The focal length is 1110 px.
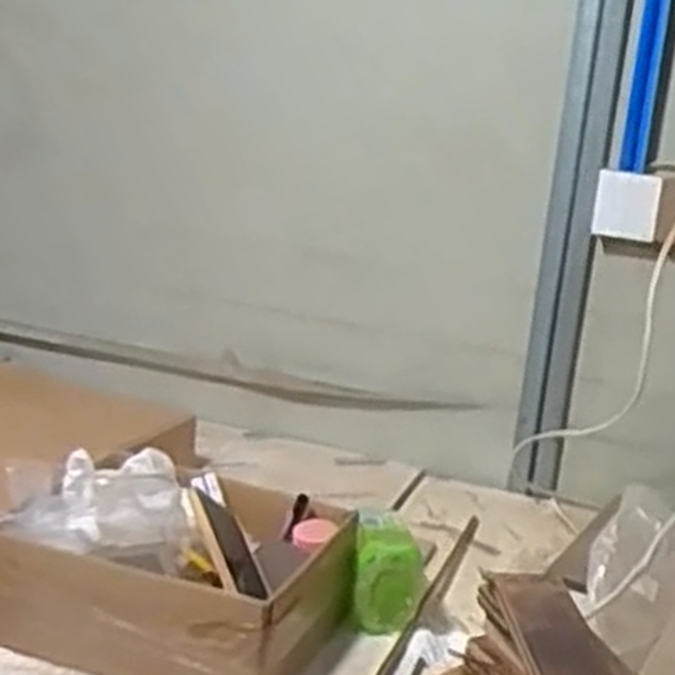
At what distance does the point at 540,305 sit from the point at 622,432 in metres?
0.240

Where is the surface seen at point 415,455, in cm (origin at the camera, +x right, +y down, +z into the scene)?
(13.1, 19.8, 183.0)

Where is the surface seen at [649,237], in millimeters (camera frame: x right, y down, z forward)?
(441, -142, 1536)

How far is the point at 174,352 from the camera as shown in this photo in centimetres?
201.2

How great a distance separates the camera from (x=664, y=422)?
5.459ft

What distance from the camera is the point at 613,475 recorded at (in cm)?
171.9

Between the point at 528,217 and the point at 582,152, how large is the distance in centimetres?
14.2

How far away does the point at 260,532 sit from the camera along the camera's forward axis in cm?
126.0

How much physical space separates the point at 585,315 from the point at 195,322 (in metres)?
0.728

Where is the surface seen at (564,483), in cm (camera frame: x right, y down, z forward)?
(36.7, 23.6, 174.8)

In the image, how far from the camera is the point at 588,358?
1680 millimetres

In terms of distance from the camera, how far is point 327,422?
6.167ft

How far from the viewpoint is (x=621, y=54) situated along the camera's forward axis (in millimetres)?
1521

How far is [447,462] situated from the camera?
181.1cm

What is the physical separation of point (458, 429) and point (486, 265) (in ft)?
0.895

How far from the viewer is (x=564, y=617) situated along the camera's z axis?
2.962ft
